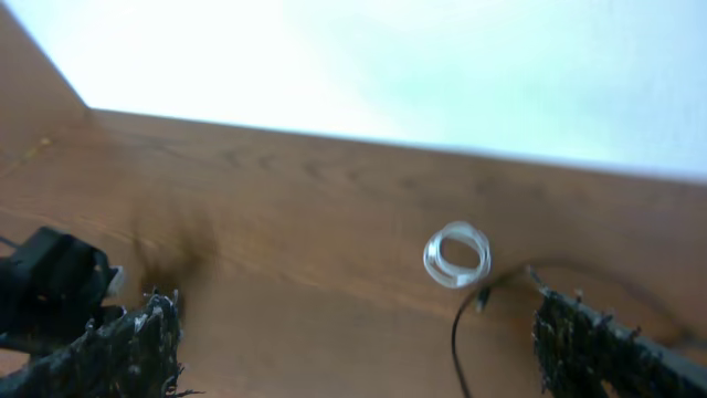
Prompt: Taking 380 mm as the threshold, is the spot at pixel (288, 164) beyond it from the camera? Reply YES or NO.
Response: YES

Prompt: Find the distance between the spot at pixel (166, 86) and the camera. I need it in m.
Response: 0.838 m

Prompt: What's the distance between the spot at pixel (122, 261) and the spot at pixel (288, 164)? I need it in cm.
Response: 35.8 cm

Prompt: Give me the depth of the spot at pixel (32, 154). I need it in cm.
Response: 89.5 cm

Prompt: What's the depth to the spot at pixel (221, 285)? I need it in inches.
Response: 23.3 in

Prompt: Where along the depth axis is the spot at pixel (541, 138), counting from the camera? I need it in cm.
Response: 64.3 cm

